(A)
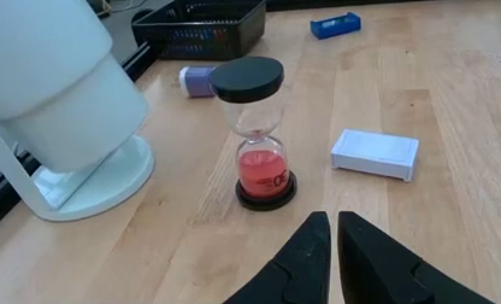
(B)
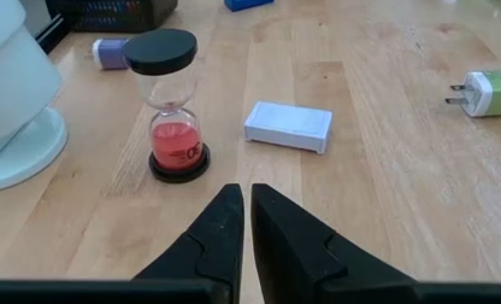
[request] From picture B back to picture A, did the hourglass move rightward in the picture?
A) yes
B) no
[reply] A
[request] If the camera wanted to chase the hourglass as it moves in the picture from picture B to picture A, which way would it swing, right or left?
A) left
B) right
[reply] B
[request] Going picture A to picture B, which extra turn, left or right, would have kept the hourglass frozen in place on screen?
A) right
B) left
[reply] B
